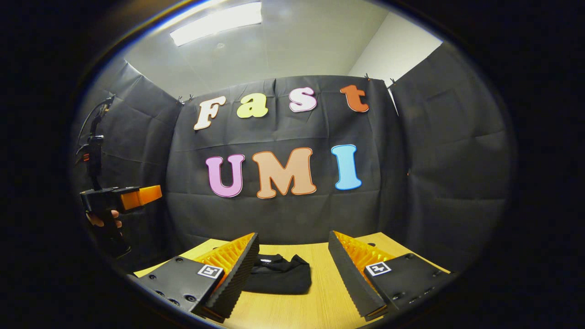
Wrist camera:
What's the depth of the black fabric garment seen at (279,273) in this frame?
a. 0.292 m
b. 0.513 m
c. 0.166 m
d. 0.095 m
b.
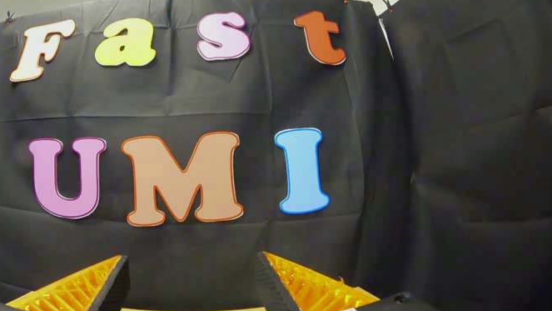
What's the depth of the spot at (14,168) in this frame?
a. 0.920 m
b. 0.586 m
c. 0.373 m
b.
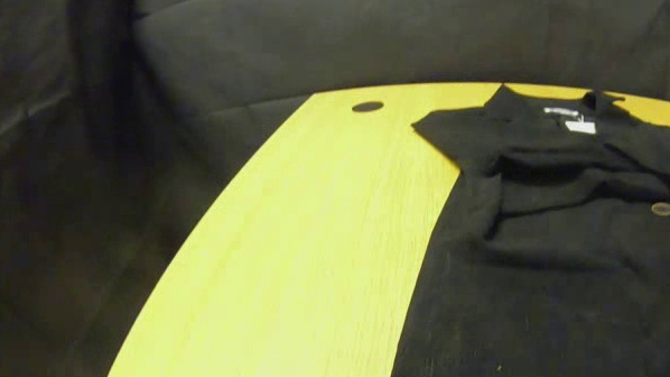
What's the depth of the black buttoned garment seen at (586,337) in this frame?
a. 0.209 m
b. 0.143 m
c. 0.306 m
b.
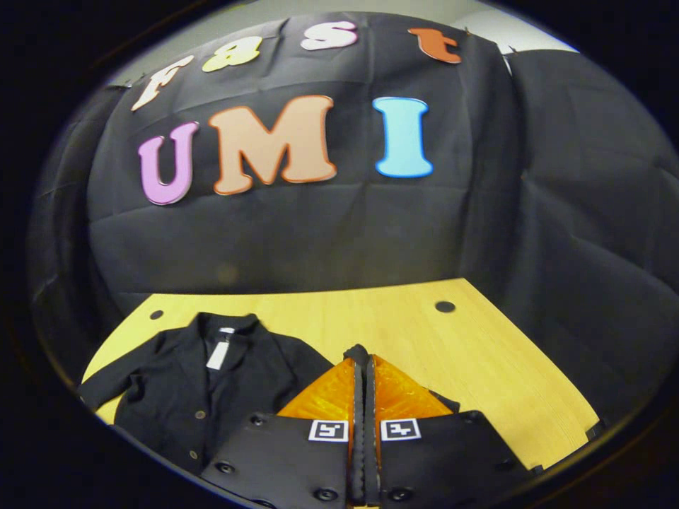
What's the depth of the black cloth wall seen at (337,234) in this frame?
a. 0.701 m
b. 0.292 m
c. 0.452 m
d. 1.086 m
a.
